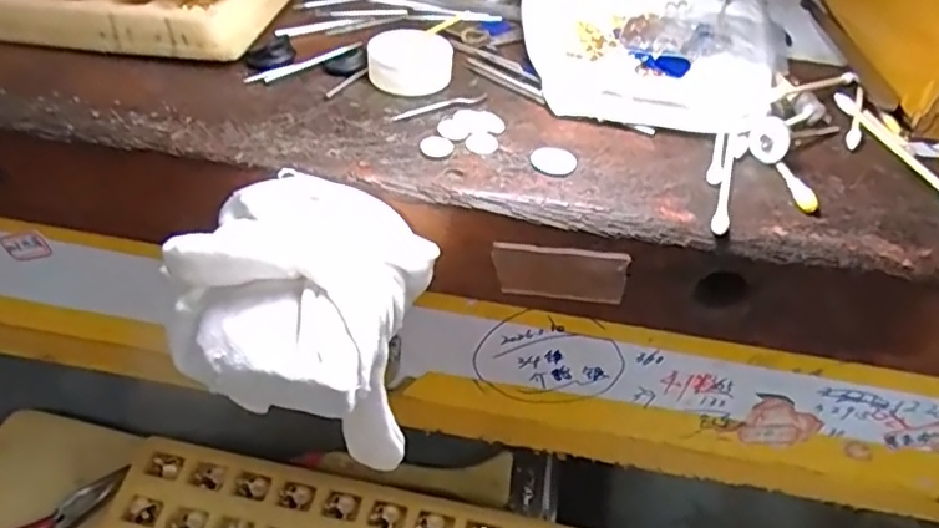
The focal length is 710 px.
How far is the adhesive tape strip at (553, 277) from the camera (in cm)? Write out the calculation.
Opposite edges: (493, 265), (626, 279)
Real span ≈ 4.4 cm
Span in pixels = √((626 − 493)² + (279 − 265)²) = 134 px
Depth = focal length × real span / span in pixels = 710 × 4.4 / 134 = 23.3 cm
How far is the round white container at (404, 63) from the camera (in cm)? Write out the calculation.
Opposite edges: (367, 63), (453, 63)
Real span ≈ 3.3 cm
Span in pixels = 453 − 367 = 86 px
Depth = focal length × real span / span in pixels = 710 × 3.3 / 86 = 27.2 cm
